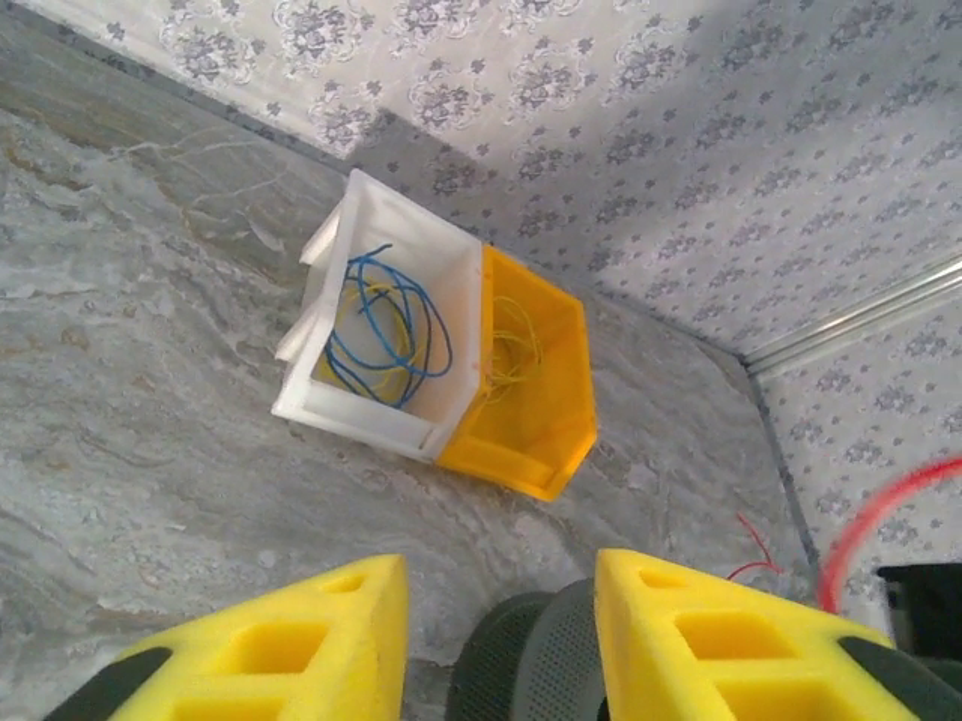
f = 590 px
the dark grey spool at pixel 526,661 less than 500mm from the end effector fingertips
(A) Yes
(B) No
A
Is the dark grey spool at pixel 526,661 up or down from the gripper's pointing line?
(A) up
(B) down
B
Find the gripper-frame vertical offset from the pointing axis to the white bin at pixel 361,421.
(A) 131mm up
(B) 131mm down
B
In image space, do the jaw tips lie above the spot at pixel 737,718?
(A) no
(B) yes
B
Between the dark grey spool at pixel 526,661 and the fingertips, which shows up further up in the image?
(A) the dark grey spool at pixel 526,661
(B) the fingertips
B
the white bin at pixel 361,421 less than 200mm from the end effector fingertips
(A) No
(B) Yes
A
